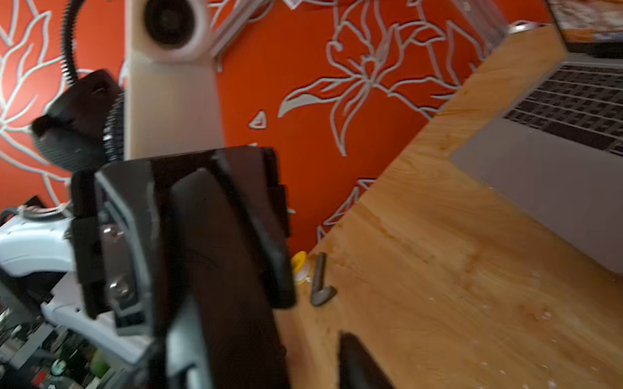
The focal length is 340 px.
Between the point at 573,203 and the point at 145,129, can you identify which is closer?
the point at 145,129

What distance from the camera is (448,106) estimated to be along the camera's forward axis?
2.397 feet

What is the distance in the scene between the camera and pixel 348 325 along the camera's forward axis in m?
0.52

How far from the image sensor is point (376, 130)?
0.78 meters

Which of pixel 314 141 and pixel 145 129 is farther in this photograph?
pixel 314 141

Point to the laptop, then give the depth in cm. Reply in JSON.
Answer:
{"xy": [568, 184], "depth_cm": 41.3}

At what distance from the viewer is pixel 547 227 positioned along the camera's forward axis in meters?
0.40

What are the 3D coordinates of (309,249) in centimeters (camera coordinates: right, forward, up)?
(-1.1, 80.1, -11.3)

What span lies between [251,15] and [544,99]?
505 millimetres

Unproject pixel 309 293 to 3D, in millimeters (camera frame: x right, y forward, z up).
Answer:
(-10, 644, -165)

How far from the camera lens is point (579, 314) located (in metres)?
0.33

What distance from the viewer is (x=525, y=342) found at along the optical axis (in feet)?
1.14

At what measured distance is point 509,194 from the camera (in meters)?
0.46

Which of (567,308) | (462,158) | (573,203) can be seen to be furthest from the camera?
(462,158)

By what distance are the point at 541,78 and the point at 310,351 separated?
1.690 ft

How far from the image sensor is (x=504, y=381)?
0.34 meters

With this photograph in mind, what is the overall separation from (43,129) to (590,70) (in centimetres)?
62.4

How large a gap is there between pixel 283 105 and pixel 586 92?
46.8 centimetres
